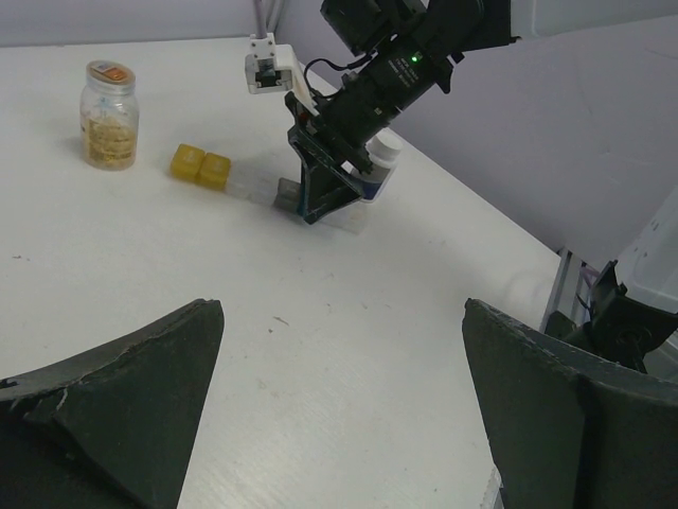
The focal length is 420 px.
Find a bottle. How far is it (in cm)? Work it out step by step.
Position in the image: (109, 106)
Edges: (109, 62), (109, 169)
Span in the image = 169 − 62 = 107 px
Real span ≈ 10.0 cm
Depth = focal length × real span ÷ span in the image = 420 × 10.0 ÷ 107 = 39.3 cm
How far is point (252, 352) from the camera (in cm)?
35.1
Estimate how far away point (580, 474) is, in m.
0.07
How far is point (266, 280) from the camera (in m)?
0.41
